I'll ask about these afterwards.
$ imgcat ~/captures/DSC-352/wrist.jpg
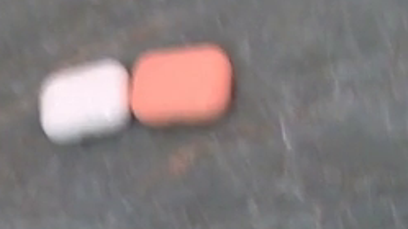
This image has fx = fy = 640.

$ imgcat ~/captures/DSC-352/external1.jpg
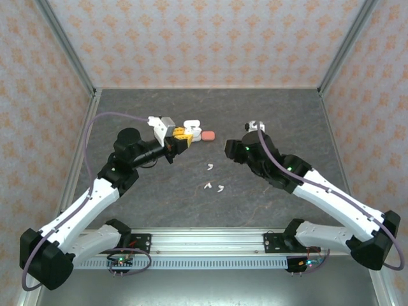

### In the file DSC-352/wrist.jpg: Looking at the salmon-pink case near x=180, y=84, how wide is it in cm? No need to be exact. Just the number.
6

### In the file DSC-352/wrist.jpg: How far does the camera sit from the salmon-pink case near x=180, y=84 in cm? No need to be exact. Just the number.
37

